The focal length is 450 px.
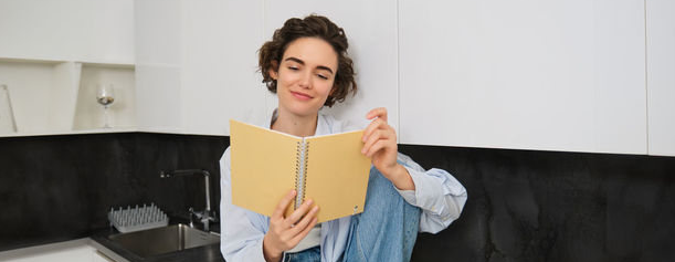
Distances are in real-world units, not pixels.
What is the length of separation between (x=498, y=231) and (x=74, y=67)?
80.3 inches

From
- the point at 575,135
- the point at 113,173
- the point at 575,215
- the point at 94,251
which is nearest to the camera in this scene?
the point at 575,135

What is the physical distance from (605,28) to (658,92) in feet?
0.46

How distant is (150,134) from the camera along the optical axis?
106 inches

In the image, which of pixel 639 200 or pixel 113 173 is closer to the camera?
pixel 639 200

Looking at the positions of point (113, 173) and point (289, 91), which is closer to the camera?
point (289, 91)

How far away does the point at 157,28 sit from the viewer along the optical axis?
208 cm

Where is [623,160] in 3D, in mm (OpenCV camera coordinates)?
(705, 73, 1102)

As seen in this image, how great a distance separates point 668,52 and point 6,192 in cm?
270

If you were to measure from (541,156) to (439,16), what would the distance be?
528 millimetres

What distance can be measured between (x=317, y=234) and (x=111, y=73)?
6.05ft

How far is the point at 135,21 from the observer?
2277 mm

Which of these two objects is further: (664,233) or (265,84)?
(265,84)

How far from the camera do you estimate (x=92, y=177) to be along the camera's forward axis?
2522 millimetres

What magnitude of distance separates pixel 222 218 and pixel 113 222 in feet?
4.86

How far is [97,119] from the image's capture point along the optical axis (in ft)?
8.12

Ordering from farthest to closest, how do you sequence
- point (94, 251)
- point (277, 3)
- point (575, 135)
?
point (94, 251) > point (277, 3) > point (575, 135)

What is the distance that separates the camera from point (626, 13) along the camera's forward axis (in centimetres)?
76

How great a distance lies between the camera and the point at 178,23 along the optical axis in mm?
1926

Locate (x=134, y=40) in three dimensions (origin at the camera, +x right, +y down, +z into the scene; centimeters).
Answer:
(-113, -50, 250)

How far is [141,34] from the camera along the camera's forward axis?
2.22 meters

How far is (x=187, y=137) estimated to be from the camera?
8.27 ft

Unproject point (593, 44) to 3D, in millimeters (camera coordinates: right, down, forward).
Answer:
(460, -155, 800)
